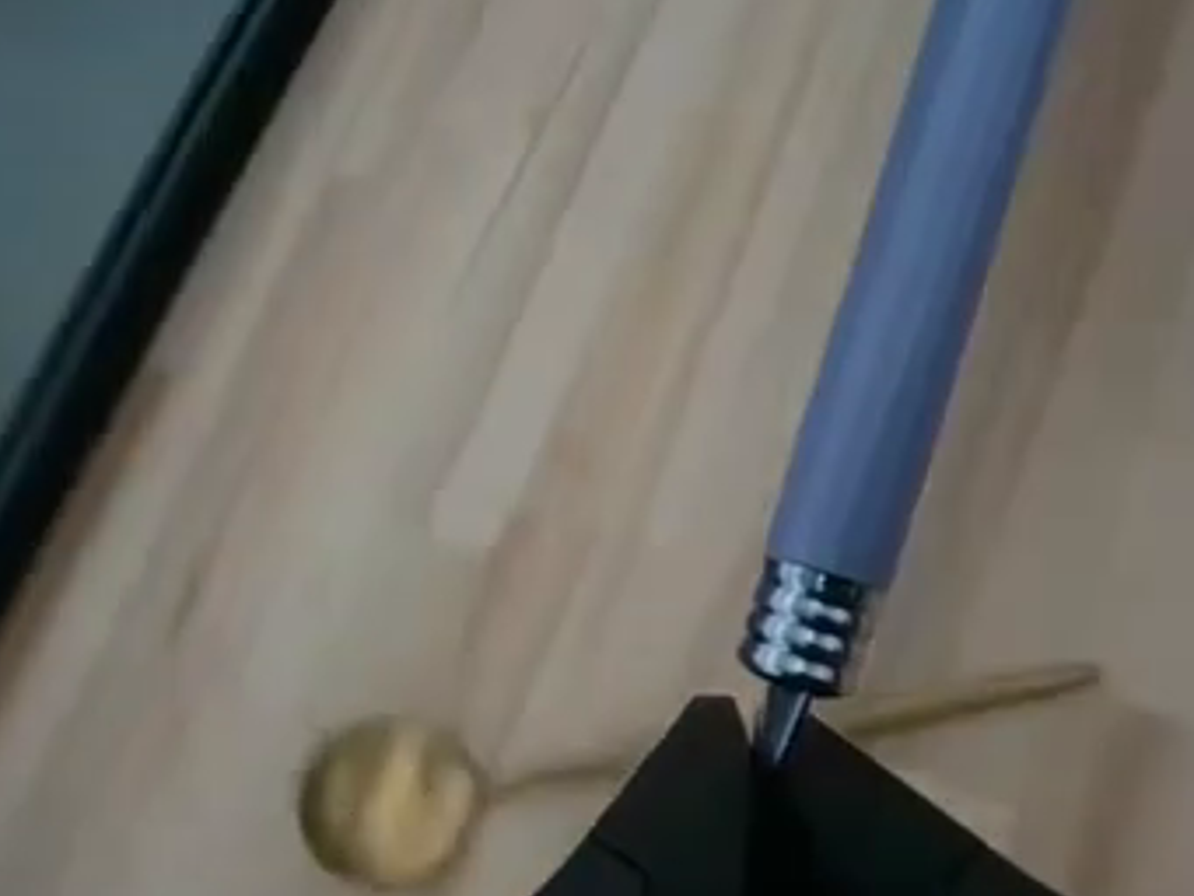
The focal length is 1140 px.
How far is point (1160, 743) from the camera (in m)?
0.218
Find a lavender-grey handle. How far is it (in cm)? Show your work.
Position in the image: (989, 82)
Edge pixels: (866, 225), (990, 263)
Size in pixels = √((990 - 866)² + (263 - 225)²) = 130 px
Real size ≈ 1.1 cm
Distance = focal length × real size / size in pixels = 1140 × 1.1 / 130 = 9.6 cm
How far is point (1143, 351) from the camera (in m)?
0.245
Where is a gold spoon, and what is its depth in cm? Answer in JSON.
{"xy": [397, 789], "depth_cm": 26.0}
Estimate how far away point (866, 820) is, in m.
0.079
